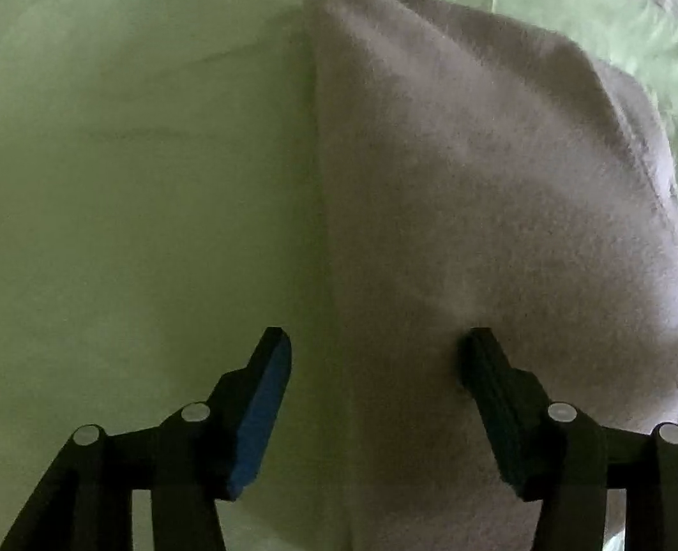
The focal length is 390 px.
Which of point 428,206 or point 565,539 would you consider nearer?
point 565,539

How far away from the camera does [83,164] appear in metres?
0.16

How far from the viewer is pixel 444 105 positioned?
5.87 inches

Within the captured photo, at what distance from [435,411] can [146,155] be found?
0.541 ft

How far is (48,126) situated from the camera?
160 millimetres

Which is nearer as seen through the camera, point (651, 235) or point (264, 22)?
point (651, 235)

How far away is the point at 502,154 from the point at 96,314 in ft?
0.60

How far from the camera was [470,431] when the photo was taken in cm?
11.2

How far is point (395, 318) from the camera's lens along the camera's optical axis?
0.403 ft

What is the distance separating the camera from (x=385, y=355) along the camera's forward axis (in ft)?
0.40

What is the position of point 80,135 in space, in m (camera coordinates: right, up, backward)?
(-0.135, 0.067, -0.163)

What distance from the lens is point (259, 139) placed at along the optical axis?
180 millimetres

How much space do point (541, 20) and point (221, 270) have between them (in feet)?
1.03

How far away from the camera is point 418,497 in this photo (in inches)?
4.39

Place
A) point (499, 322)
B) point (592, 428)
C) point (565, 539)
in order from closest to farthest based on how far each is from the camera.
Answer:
point (565, 539) → point (592, 428) → point (499, 322)

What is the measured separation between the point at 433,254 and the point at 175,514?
0.339ft

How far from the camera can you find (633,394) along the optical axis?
0.12 metres

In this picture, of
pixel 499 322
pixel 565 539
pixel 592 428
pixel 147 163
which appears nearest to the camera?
pixel 565 539

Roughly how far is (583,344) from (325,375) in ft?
0.33

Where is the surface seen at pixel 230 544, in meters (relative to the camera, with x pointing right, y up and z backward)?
(-0.046, -0.108, -0.128)

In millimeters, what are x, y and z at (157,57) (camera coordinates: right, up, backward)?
(-105, 117, -181)

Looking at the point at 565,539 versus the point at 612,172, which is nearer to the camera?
the point at 565,539

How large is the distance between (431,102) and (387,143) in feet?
0.10
